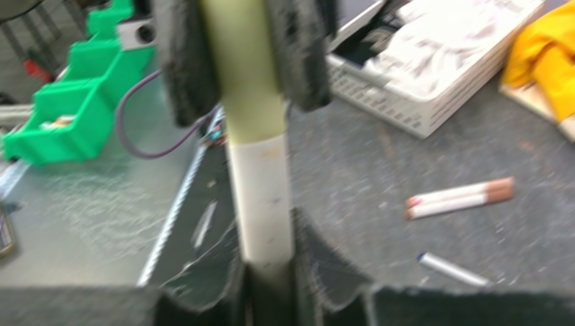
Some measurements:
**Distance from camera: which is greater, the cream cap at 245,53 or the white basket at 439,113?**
white basket

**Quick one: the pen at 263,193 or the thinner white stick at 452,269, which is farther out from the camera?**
thinner white stick

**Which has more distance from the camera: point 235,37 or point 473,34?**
point 473,34

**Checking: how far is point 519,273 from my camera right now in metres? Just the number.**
0.405

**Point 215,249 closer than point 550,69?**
yes

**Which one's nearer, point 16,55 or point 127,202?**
point 127,202

